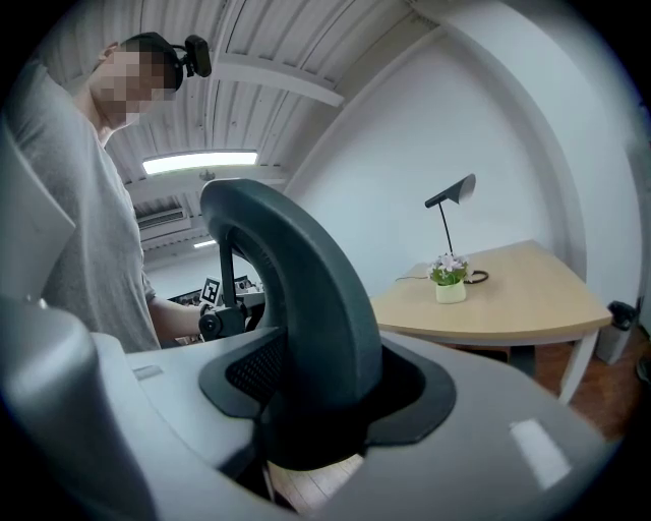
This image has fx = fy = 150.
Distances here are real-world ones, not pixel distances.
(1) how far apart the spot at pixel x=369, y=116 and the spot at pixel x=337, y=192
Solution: 98 centimeters
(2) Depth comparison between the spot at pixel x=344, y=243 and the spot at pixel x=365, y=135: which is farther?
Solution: The spot at pixel x=344, y=243
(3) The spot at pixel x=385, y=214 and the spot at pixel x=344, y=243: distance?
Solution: 72 centimeters
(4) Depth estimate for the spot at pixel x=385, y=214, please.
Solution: 149 centimeters
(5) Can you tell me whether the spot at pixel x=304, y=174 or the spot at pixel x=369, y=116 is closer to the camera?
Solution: The spot at pixel x=369, y=116
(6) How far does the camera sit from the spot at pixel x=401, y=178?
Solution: 125 centimeters
